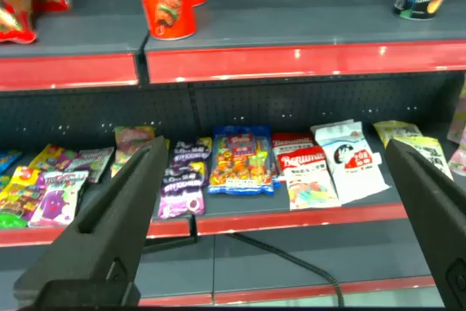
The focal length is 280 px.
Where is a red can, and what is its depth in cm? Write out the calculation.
Location: (169, 13)
Endpoints: (147, 19), (194, 19)
Span in the image = 194 - 147 = 47 px
Real span ≈ 6.3 cm
Distance = focal length × real span / span in the image = 280 × 6.3 / 47 = 37.5 cm
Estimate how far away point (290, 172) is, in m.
0.719
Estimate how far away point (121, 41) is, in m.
0.393
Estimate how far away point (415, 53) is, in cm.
39.1
